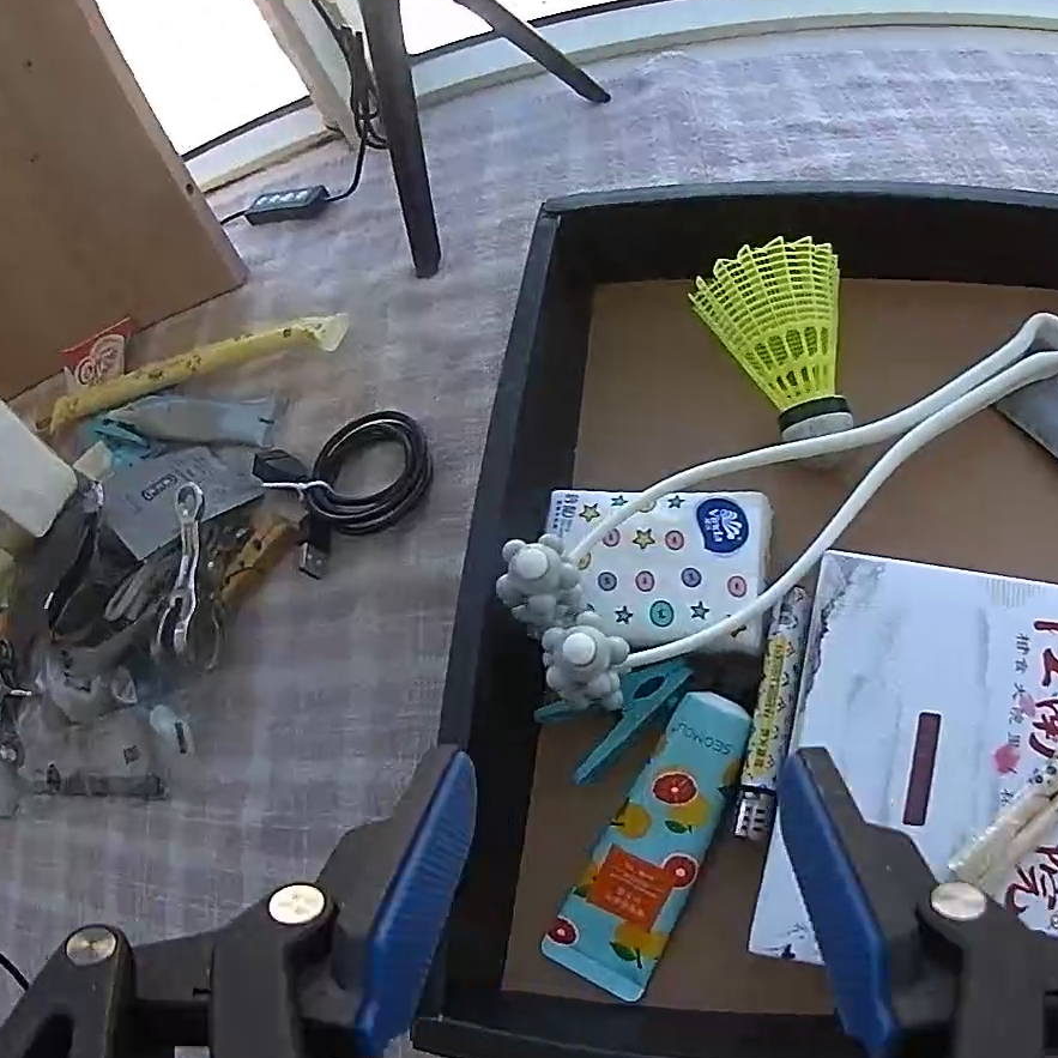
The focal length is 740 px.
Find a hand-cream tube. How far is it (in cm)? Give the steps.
Location: (653, 841)
Endpoints: (612, 817), (703, 864)
Apparent size = √((703 − 612)² + (864 − 817)²) = 102 px
True size ≈ 3.2 cm
Distance from the camera = focal length × true size / apparent size = 740 × 3.2 / 102 = 23.2 cm
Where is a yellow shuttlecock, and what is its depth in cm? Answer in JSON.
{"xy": [780, 324], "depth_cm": 24.7}
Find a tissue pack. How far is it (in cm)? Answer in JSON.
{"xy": [670, 566], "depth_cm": 23.3}
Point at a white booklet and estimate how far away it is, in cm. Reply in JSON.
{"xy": [972, 731], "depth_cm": 18.7}
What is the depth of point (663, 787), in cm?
21.9
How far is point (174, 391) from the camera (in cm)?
35.6
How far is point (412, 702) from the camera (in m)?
0.268
